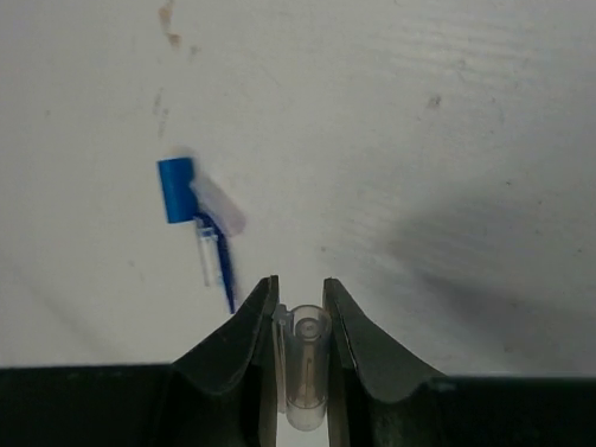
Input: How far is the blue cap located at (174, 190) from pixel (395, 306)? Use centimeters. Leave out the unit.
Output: 11.5
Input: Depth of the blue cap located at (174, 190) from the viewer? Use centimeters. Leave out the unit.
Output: 22.1
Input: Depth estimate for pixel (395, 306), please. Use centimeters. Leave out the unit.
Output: 17.3
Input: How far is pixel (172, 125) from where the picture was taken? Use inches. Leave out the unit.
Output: 9.1
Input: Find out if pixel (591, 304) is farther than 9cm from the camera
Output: yes
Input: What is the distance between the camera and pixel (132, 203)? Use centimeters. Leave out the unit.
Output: 26.6
